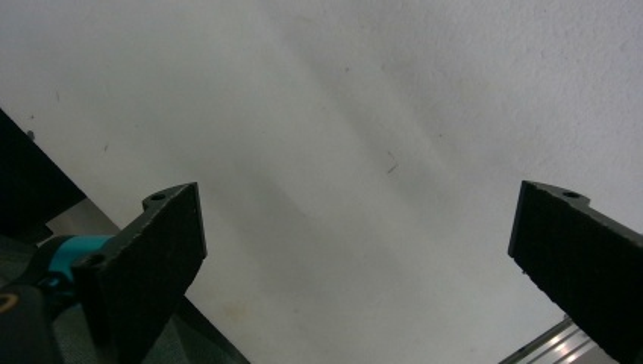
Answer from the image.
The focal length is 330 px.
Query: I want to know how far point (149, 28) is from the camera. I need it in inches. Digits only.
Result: 4.7
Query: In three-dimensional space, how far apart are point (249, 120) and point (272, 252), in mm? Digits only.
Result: 55
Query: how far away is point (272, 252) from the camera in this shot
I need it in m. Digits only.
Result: 0.138
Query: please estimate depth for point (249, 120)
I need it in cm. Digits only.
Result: 12.8
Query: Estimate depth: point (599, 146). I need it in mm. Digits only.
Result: 140
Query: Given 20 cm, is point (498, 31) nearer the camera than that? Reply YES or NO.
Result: YES
